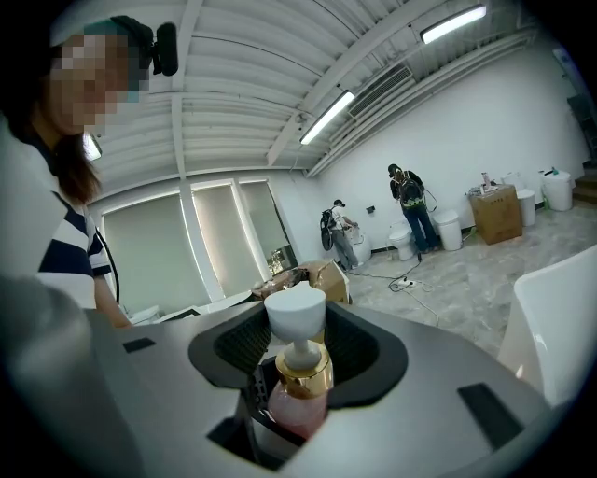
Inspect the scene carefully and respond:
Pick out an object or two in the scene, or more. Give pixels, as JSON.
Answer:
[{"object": "gold collar", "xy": [302, 375]}]

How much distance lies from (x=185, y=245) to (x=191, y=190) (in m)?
0.99

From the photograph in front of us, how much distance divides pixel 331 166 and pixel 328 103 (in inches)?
67.96

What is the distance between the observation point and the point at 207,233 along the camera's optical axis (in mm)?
2200

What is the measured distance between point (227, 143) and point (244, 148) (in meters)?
0.37

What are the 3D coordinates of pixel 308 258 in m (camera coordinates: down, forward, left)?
(0.539, 3.122, -0.180)

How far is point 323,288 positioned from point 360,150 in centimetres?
296.4

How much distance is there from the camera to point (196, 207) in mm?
2163

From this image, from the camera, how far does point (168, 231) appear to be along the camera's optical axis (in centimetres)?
183.6

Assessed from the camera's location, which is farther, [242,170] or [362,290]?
[242,170]

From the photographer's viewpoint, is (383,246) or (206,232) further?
(383,246)

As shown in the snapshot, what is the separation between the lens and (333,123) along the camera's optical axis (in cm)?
230.2

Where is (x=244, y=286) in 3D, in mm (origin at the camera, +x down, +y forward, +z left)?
(937, 2361, 994)

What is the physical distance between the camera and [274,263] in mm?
2853

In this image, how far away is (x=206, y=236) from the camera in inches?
85.96

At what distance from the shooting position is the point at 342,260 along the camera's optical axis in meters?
2.79

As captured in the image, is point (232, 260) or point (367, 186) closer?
point (232, 260)

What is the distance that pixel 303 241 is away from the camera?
124.02 inches
